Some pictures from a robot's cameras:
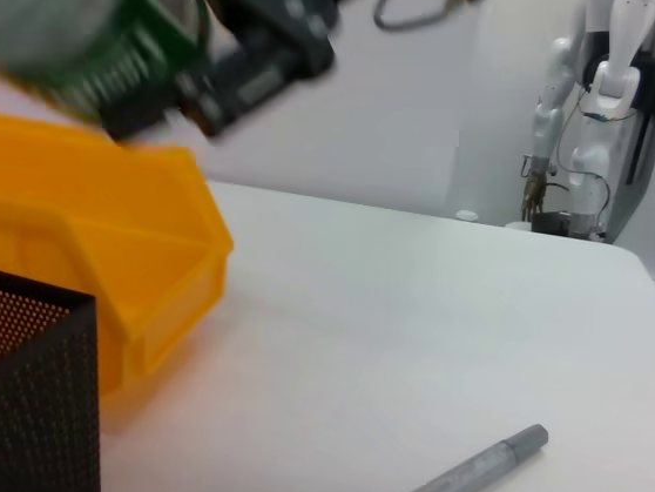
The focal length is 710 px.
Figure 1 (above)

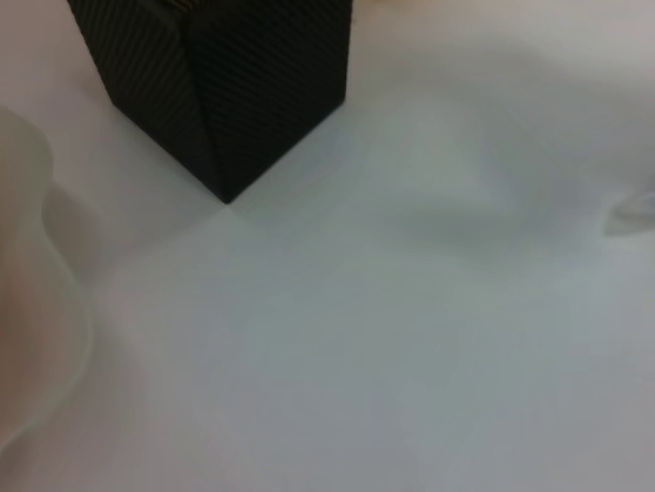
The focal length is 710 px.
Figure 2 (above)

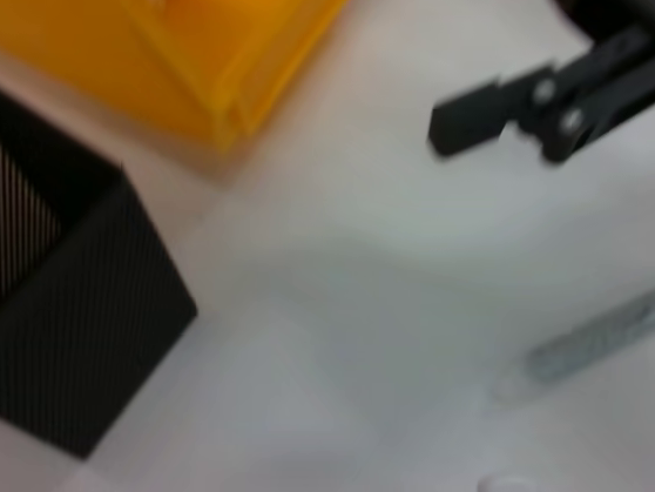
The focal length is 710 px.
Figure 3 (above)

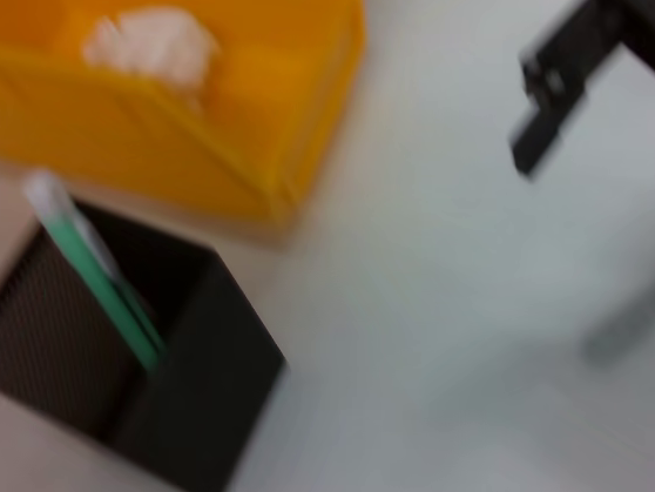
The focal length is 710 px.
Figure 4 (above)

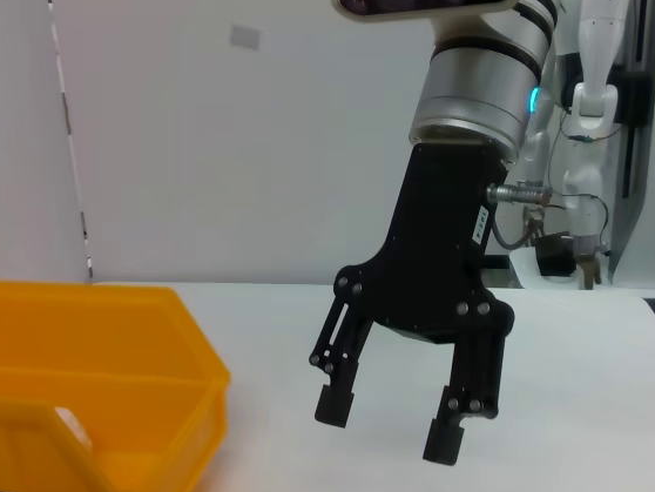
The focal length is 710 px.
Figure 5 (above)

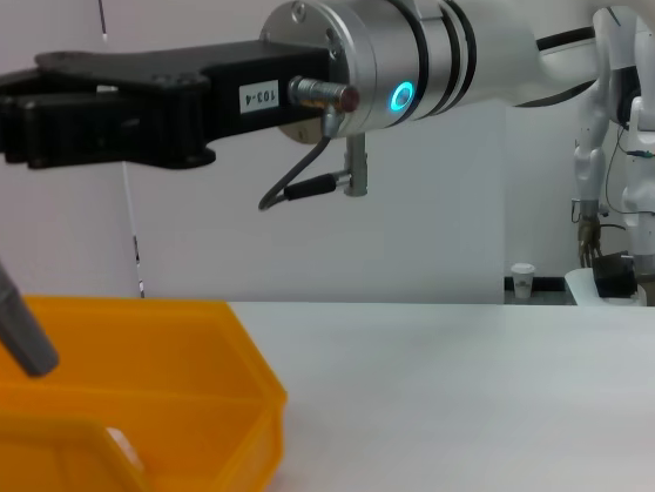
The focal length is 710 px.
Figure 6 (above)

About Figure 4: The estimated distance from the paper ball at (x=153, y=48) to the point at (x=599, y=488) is 29.9 centimetres.
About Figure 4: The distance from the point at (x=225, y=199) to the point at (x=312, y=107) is 6.1 centimetres.
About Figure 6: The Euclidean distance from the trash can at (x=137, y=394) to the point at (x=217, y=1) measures 41.9 centimetres.
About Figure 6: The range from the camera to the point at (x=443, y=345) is 63.9 centimetres.
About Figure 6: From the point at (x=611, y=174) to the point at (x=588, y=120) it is 23.6 centimetres.
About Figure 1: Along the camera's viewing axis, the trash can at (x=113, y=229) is 48.0 centimetres out.
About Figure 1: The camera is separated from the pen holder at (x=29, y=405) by 25.4 centimetres.
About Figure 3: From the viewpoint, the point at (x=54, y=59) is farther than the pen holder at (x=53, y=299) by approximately 12.3 centimetres.
